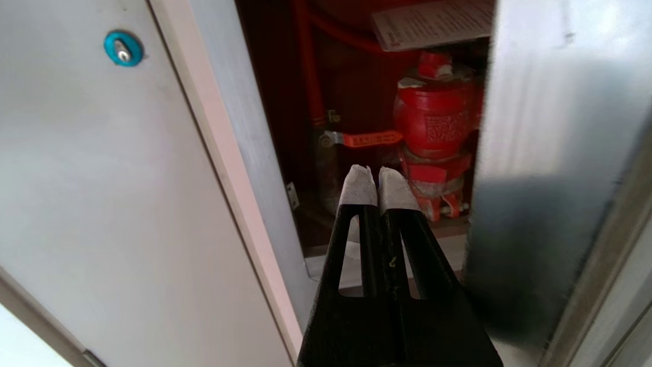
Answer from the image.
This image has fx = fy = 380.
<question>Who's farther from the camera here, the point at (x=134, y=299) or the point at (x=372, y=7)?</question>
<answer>The point at (x=134, y=299)</answer>
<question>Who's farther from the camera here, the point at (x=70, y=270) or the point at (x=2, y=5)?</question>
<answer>The point at (x=70, y=270)</answer>
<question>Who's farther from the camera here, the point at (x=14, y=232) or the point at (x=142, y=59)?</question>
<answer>The point at (x=14, y=232)</answer>
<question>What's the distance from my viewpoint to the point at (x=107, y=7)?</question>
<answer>529 mm</answer>
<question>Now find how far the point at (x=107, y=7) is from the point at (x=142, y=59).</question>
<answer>74 mm</answer>
